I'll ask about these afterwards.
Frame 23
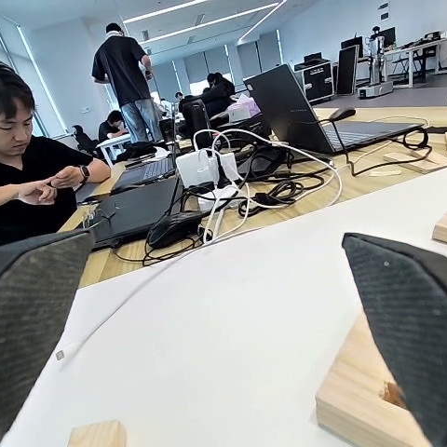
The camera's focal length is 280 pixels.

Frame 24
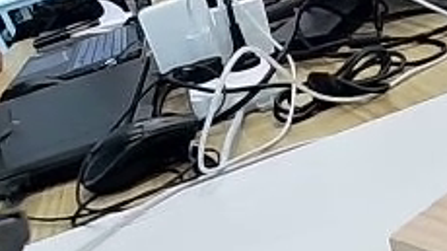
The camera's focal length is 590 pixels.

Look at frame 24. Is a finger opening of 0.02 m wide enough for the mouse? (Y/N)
N
